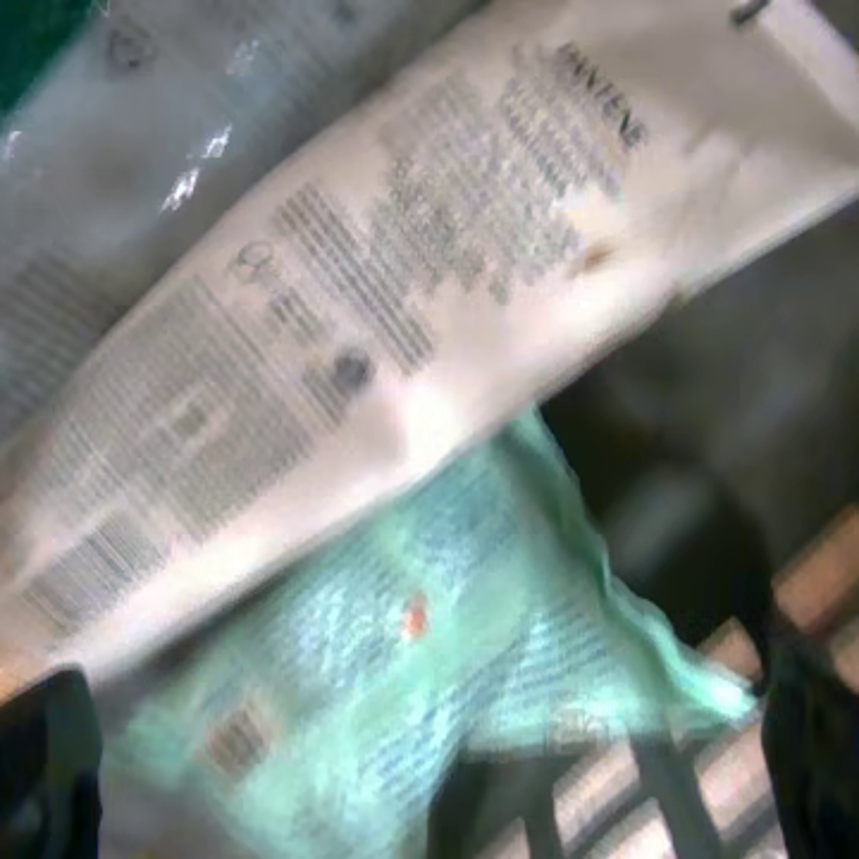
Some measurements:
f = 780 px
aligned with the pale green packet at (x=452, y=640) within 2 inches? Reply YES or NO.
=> YES
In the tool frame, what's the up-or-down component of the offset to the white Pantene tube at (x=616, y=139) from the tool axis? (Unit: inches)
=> 2.3 inches up
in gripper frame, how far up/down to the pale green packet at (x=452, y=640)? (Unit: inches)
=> 1.6 inches down
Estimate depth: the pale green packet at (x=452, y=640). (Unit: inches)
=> 6.5 inches
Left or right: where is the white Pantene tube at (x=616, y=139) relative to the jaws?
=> Right
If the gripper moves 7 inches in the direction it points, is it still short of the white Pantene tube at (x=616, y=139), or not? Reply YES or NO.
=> NO
